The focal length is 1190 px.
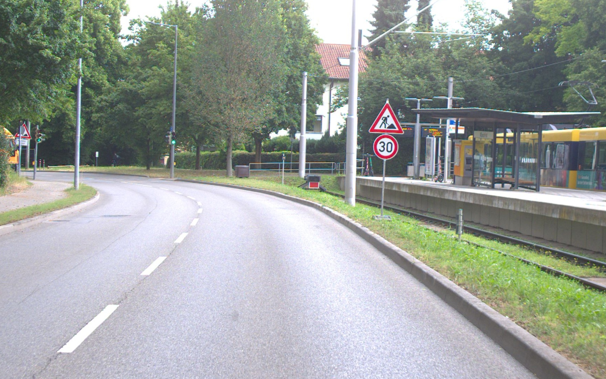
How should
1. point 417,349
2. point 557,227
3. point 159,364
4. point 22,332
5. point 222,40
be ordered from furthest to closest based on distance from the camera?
1. point 222,40
2. point 557,227
3. point 22,332
4. point 417,349
5. point 159,364

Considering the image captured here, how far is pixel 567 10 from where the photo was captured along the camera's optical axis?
75845mm

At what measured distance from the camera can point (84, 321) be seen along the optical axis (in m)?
11.0

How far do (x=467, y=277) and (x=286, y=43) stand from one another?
5890 cm

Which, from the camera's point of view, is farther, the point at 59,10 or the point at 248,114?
the point at 248,114

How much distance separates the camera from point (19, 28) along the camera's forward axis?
40746 millimetres

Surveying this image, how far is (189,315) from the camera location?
1147 centimetres

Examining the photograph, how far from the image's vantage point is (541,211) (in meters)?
31.4

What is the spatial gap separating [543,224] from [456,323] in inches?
919

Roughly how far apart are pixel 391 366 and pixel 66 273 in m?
7.82

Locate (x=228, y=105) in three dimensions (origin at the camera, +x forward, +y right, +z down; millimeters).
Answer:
(70126, -4406, -4916)

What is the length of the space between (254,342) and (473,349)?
179 cm

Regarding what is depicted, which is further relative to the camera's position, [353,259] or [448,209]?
[448,209]

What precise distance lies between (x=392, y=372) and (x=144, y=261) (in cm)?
928

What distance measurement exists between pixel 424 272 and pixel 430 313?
140 inches

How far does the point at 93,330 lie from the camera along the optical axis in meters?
10.4

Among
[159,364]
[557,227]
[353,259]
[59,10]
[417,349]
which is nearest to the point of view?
[159,364]

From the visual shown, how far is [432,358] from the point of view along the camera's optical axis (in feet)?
29.8

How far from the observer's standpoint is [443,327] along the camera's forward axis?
35.3ft

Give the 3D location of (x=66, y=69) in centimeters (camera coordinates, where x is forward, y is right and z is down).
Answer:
(4257, -843, -426)

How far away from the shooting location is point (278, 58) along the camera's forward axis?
232ft

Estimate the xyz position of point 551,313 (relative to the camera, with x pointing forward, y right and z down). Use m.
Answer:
(10.51, 2.18, 1.08)

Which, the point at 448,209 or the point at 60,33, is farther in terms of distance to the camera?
the point at 448,209
